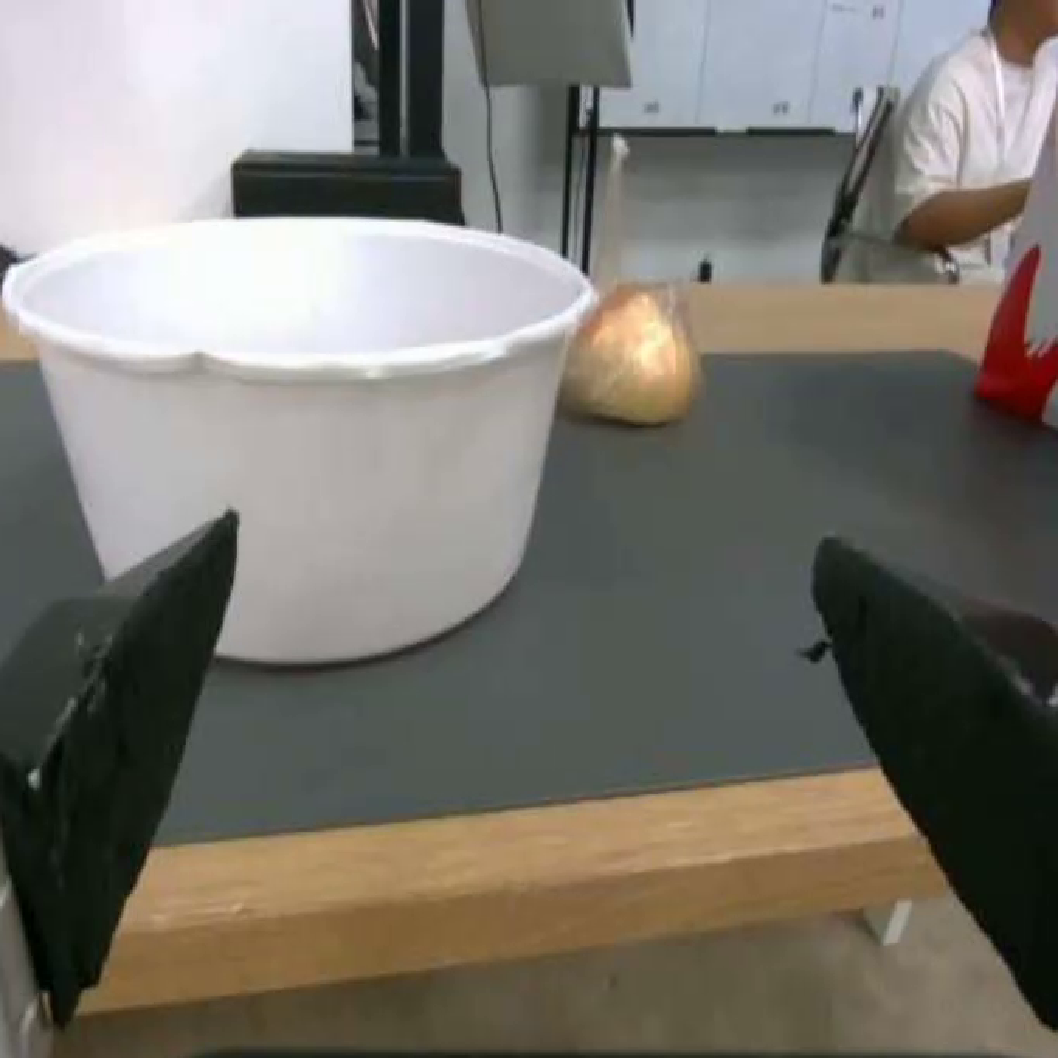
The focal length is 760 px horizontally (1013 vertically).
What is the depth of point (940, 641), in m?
0.097
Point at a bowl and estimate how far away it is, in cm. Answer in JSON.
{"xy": [303, 421], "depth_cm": 22.8}
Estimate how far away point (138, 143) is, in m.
0.729
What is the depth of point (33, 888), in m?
0.078
